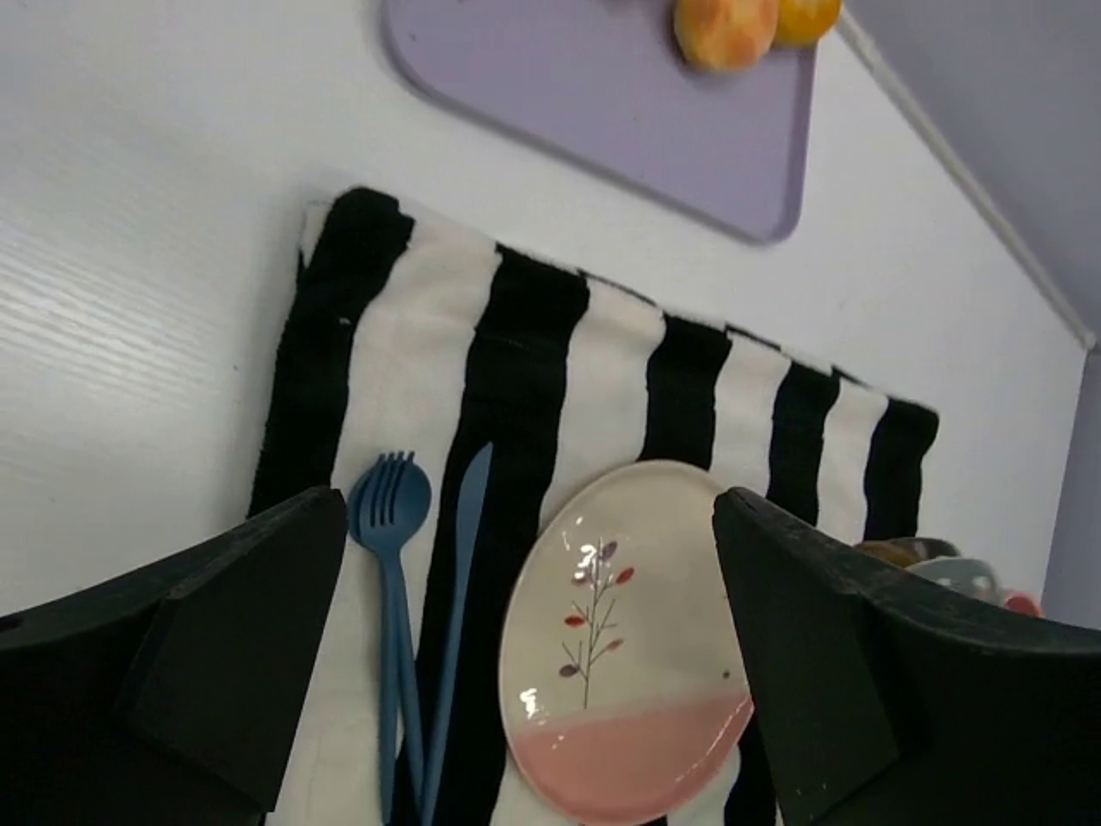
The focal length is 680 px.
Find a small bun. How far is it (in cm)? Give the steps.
Location: (725, 35)
Opposite edges: (676, 35), (775, 35)
Size in the image = 775 - 676 = 99 px
Real size ≈ 6.2 cm
Depth = focal length · real size / size in the image = 680 · 6.2 / 99 = 42.6 cm
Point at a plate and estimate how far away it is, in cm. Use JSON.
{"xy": [625, 687], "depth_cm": 38.7}
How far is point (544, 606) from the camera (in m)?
0.355
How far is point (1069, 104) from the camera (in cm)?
54.5
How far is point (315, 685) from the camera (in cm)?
29.2
